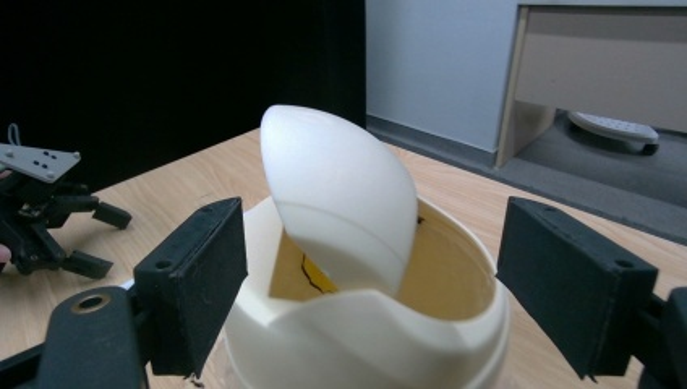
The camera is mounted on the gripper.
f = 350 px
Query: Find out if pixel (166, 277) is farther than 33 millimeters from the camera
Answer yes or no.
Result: yes
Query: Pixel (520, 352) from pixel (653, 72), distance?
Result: around 1223 millimeters
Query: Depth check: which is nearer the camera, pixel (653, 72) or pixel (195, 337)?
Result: pixel (195, 337)
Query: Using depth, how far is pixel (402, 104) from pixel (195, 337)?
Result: around 1847 millimeters
